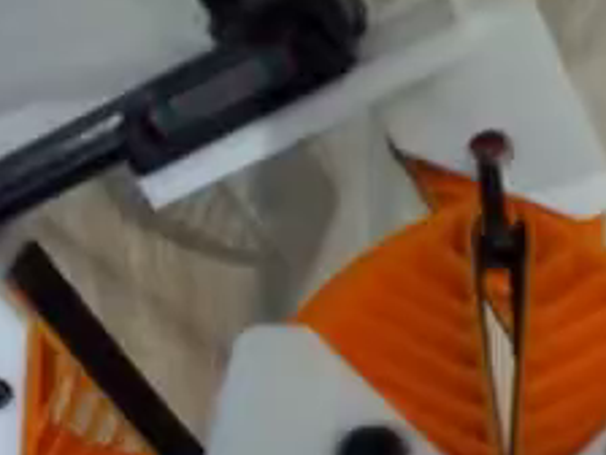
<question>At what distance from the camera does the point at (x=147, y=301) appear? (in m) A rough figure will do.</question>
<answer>0.44 m</answer>
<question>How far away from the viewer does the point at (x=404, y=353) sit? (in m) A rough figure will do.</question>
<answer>0.17 m</answer>
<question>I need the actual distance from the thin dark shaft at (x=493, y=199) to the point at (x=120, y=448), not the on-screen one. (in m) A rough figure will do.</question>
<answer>0.14 m</answer>
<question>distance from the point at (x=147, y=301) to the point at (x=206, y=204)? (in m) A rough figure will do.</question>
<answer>0.05 m</answer>
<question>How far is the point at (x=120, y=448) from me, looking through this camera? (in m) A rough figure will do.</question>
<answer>0.28 m</answer>
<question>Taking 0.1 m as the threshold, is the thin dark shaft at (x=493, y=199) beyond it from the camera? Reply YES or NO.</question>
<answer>YES</answer>
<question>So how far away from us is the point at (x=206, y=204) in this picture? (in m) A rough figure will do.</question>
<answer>0.42 m</answer>
